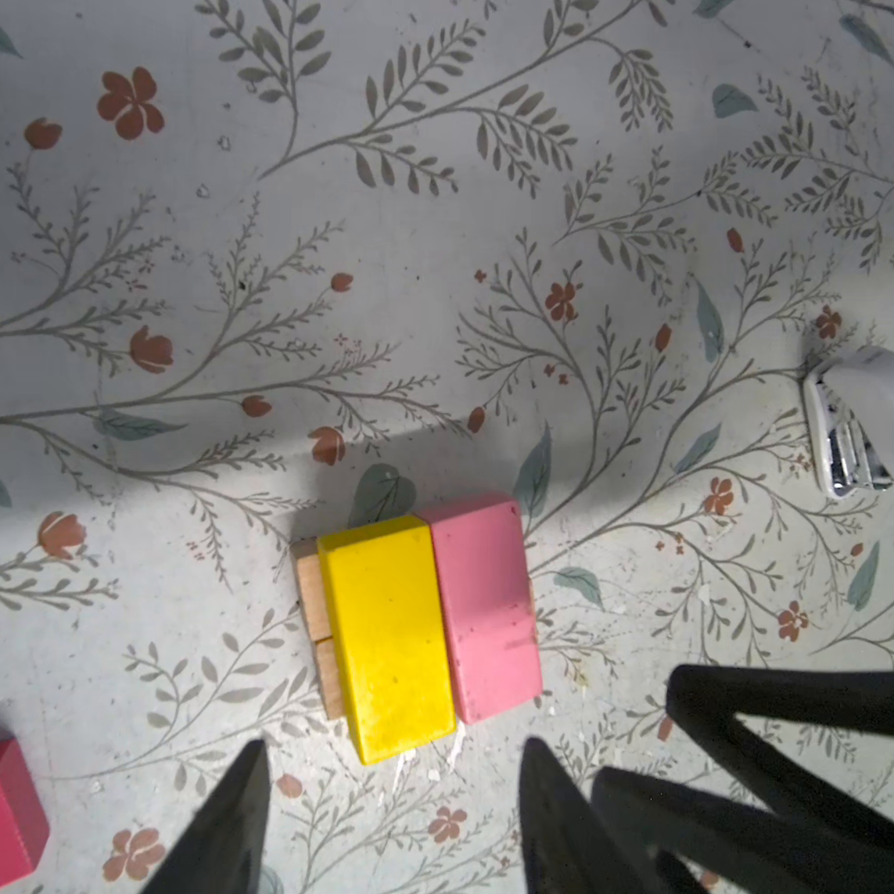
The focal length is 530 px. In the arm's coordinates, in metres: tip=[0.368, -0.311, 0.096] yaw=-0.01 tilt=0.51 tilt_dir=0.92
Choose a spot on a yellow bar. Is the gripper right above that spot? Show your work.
Yellow bar: at (378, 558)
Where the gripper would land: (316, 639)
Error right in the image: about 0.015 m
Error up in the image: about 0.024 m
Image right, in the arm's axes = (cos(yaw), sin(yaw)) = (cos(-0.01), sin(-0.01)) = (1.000, -0.010)
Image up, in the arm's axes = (-sin(yaw), cos(yaw)) = (0.010, 1.000)
Move = error right * image right + error up * image up = 0.015 * (1.000, -0.010) + 0.024 * (0.010, 1.000) = (0.015, 0.024) m
Target = tip + move = (0.368, -0.311) + (0.015, 0.024) = (0.383, -0.287) m
Length of the move = sqrt(0.015^2 + 0.024^2) = 0.028 m
Lined up (within 0.02 m)? 0.028 >= 0.02, so no
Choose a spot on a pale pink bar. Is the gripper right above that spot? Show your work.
Pale pink bar: at (478, 525)
Where the gripper would land: (316, 639)
Error right in the image: about 0.045 m
Error up in the image: about 0.031 m
Image right, in the arm's axes = (cos(yaw), sin(yaw)) = (cos(-0.01), sin(-0.01)) = (1.000, -0.010)
Image up, in the arm's axes = (-sin(yaw), cos(yaw)) = (0.010, 1.000)
Move = error right * image right + error up * image up = 0.045 * (1.000, -0.010) + 0.031 * (0.010, 1.000) = (0.045, 0.031) m
Target = tip + move = (0.368, -0.311) + (0.045, 0.031) = (0.413, -0.280) m
Length of the move = sqrt(0.045^2 + 0.031^2) = 0.055 m
Lined up (within 0.02 m)? 0.055 >= 0.02, so no
